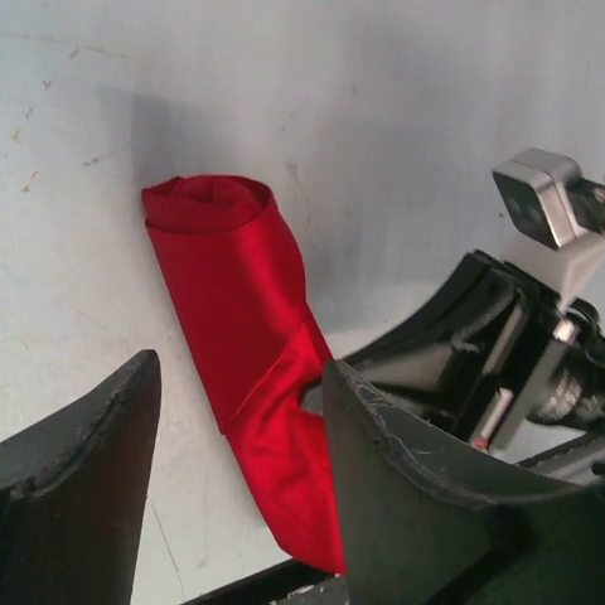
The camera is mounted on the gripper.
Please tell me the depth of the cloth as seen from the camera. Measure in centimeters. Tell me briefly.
Depth: 24.8 cm.
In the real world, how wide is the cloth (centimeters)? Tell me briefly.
6.8 cm wide.
